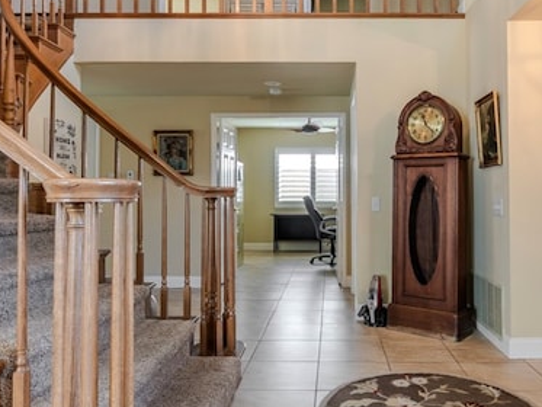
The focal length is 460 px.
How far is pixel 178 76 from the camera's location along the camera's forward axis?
464 centimetres

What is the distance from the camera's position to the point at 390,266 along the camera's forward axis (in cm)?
396

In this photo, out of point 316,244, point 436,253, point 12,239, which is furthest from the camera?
point 316,244

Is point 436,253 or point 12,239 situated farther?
point 436,253

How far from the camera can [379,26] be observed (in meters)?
3.98

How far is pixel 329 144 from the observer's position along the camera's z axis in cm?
980

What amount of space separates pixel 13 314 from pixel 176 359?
71 centimetres

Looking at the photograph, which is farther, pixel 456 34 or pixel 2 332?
pixel 456 34

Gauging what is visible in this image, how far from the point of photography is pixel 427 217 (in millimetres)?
3518

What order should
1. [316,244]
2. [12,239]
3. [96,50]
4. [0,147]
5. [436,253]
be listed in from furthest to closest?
[316,244]
[96,50]
[436,253]
[12,239]
[0,147]

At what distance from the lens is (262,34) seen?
4.08 metres

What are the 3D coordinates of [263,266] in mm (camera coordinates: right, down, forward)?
(-92, 1031, 7571)

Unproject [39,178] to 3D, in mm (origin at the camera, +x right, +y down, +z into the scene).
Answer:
(-570, -62, 1241)

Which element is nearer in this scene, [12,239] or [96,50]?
[12,239]

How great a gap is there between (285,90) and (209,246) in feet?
9.81

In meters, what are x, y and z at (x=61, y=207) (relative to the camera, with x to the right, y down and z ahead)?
(-0.49, 0.01, 1.17)

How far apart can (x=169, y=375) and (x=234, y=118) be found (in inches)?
165

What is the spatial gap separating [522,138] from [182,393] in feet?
8.19

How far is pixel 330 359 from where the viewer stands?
2.93 m

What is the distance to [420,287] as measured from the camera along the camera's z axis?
349 cm

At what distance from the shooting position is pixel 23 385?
139 cm

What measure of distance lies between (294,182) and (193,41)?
599 centimetres

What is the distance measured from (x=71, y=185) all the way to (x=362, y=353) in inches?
94.6
